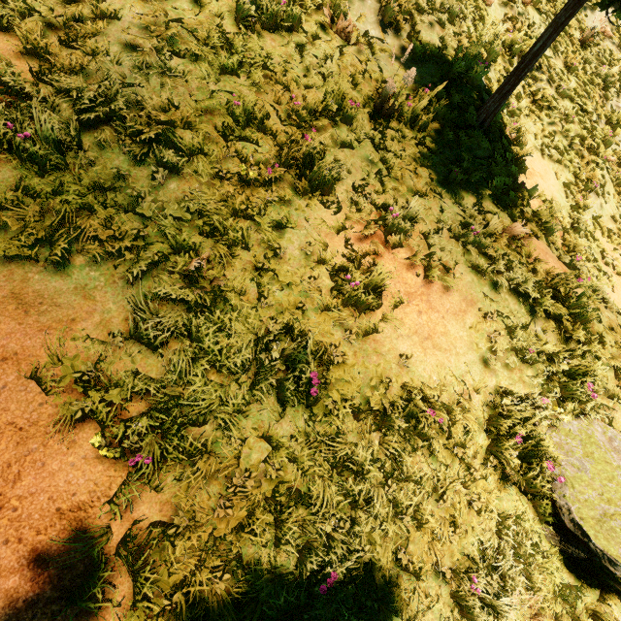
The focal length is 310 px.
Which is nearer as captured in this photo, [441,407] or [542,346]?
[441,407]

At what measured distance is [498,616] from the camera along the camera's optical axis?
2570 mm

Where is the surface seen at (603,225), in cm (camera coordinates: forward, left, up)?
(820, -773, 224)

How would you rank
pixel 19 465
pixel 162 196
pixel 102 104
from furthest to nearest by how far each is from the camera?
pixel 102 104 → pixel 162 196 → pixel 19 465

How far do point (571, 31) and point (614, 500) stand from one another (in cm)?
1324

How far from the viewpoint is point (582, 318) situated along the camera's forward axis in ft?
13.8

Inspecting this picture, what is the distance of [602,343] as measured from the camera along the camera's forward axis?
4047mm

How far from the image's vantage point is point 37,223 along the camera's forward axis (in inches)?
97.4

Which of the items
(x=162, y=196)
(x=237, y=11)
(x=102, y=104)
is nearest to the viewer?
(x=162, y=196)

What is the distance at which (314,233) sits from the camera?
328 cm

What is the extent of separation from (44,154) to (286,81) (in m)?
2.72

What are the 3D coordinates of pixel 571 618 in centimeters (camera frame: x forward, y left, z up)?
(291, -245, -289)

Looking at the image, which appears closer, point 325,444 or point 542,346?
point 325,444

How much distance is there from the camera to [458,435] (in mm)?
3111

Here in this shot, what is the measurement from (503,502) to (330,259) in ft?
9.96

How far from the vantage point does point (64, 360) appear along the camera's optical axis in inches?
90.2

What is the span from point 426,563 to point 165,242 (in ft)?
11.7

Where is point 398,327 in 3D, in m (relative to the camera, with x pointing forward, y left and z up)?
(3.25, -0.92, -0.18)

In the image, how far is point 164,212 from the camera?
2793 millimetres

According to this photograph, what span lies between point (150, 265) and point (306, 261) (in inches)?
55.6

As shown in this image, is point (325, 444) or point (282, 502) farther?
point (325, 444)

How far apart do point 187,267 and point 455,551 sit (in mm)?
3426

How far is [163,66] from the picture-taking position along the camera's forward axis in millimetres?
3053
